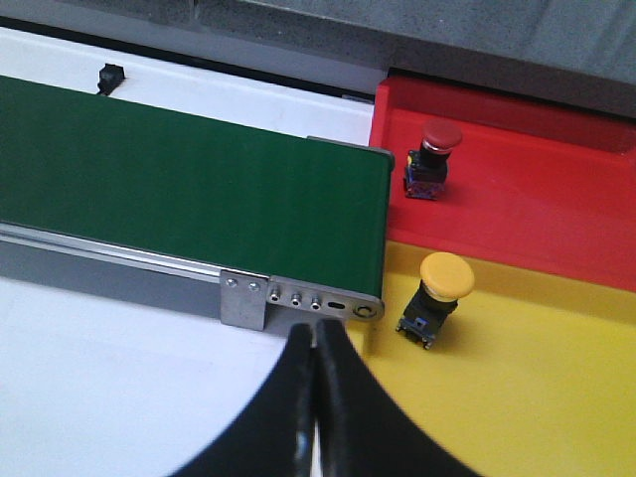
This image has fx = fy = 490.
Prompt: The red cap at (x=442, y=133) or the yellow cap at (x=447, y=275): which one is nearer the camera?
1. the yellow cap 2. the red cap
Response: 1.

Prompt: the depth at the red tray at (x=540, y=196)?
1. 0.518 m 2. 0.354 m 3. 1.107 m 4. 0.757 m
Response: 1.

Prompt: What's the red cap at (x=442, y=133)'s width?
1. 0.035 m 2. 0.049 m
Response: 1.

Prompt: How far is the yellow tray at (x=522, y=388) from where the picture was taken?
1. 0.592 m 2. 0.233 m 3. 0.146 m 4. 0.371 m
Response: 4.

